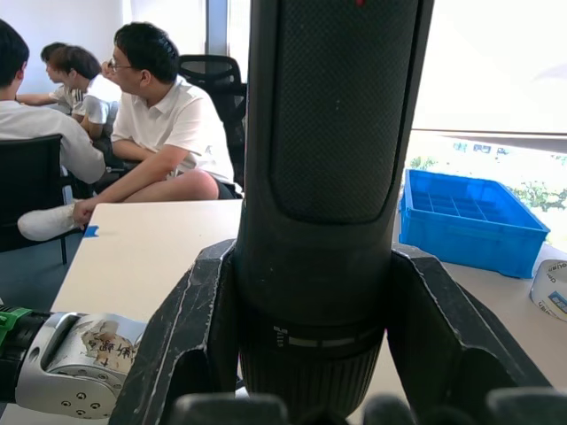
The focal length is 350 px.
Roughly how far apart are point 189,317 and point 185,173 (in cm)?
113.0

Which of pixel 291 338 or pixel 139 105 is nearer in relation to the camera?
pixel 291 338

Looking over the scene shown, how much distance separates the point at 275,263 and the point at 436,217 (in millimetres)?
511

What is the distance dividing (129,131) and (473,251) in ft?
4.24

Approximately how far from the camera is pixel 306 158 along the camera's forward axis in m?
0.06

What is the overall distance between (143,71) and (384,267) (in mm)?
1299

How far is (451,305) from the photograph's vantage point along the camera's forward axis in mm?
63

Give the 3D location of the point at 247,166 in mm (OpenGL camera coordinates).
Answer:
(-7, 9, -67)

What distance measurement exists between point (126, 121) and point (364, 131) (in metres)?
1.49

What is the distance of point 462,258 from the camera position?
0.54 meters

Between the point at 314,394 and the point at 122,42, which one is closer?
the point at 314,394

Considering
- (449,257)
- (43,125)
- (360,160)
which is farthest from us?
(43,125)

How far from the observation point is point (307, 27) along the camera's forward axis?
0.06 meters

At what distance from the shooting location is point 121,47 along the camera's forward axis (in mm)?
1124

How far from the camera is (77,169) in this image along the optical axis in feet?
3.94

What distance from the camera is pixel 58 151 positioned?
1.10m

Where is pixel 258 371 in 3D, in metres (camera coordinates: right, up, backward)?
(-0.006, -0.038, -0.083)

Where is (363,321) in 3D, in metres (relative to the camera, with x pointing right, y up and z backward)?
(0.017, -0.024, -0.076)

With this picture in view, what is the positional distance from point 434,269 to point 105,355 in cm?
22.5

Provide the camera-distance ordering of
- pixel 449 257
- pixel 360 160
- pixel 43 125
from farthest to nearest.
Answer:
pixel 43 125
pixel 449 257
pixel 360 160

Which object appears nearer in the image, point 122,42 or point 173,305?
point 173,305

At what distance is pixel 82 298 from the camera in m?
0.41

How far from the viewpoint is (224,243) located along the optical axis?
0.275 feet
